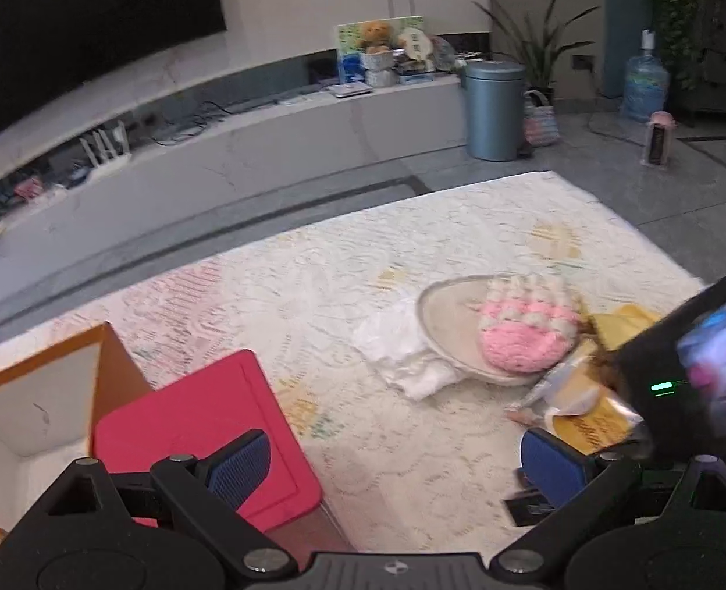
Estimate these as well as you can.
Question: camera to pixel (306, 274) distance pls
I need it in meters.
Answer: Looks like 0.514 m.

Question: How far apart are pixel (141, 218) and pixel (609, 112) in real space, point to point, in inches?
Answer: 104.6 in or so.

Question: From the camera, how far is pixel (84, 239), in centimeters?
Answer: Around 160.7 cm.

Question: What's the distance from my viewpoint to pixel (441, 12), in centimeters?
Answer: 172.1 cm.

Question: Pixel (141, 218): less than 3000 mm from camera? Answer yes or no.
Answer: Yes

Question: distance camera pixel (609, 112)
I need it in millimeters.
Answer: Roughly 2246 mm from the viewpoint.

